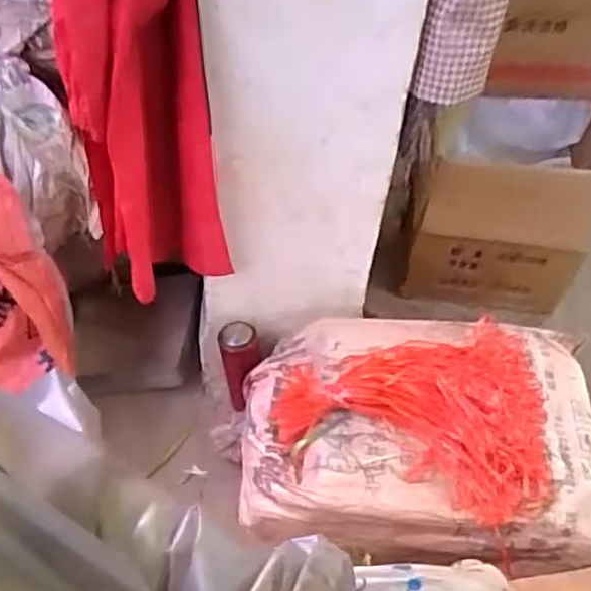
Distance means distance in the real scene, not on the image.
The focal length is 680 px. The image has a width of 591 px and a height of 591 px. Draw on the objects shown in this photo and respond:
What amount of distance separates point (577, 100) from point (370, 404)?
0.833 meters

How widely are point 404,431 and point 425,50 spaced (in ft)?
1.600

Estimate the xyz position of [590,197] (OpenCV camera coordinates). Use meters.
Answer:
(0.483, -0.153, 1.232)

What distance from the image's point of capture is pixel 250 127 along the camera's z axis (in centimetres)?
94.2

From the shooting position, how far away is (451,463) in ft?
3.095

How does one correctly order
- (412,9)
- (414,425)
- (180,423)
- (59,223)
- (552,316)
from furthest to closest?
(552,316) → (180,423) → (59,223) → (414,425) → (412,9)

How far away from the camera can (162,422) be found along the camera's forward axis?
125.9 cm

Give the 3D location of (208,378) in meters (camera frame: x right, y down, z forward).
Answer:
(-0.162, 0.155, 1.249)

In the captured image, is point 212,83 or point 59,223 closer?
point 212,83

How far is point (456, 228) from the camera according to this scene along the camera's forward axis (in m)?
1.321

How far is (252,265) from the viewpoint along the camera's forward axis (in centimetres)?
107.4

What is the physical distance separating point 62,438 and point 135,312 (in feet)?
3.590

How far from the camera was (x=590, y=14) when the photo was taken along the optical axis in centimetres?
128.0

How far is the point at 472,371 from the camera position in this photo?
1.017m

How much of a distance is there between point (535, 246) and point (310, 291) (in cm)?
47.4

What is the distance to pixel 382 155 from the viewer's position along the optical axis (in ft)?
3.120

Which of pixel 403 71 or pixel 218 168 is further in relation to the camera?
pixel 218 168

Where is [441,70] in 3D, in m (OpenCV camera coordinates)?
(0.168, -0.260, 0.884)

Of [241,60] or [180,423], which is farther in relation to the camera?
[180,423]

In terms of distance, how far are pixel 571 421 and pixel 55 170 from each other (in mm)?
833

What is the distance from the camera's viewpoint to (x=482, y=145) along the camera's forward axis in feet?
5.254

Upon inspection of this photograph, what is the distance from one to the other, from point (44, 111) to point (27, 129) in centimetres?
3.5

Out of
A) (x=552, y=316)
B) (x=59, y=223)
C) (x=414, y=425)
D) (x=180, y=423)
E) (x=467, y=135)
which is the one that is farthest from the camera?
(x=467, y=135)
